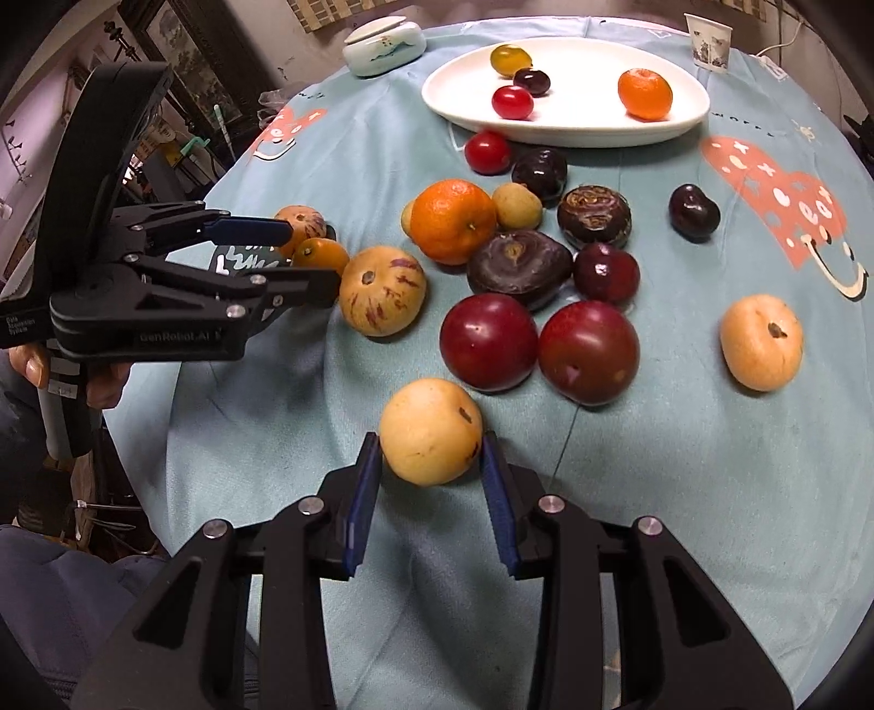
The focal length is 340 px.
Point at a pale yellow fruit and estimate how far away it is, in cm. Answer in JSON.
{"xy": [432, 422], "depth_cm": 10.7}
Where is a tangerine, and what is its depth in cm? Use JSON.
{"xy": [453, 218], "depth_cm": 14.7}
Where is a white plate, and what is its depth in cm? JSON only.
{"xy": [580, 112], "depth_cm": 19.5}
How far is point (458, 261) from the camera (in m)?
0.163
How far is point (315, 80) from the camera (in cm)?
101.3
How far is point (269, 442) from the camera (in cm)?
16.7
